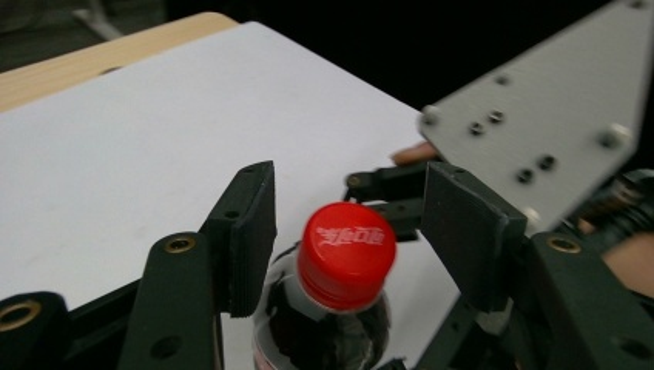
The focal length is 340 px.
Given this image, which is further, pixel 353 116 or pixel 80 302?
pixel 353 116

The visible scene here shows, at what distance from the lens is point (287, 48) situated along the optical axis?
55.5cm

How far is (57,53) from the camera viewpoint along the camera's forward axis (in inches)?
53.88

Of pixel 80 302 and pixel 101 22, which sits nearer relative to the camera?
pixel 80 302

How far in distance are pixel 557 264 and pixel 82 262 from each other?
325 mm

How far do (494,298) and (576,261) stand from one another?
0.021 m

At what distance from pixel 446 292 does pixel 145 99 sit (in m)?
0.407

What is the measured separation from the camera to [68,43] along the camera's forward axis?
1422mm

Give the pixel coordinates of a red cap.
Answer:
(346, 250)

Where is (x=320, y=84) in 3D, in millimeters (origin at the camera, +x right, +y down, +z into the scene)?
(-11, -154, 509)

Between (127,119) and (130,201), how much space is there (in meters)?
0.118

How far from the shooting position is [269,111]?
44.2 centimetres

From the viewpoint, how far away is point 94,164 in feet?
1.096

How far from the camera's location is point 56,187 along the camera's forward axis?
1.015 ft

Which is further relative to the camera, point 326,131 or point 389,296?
point 326,131

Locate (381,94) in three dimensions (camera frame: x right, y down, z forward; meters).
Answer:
(0.086, -0.143, 0.529)

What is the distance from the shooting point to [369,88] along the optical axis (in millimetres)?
531

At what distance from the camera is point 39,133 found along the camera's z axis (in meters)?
0.343
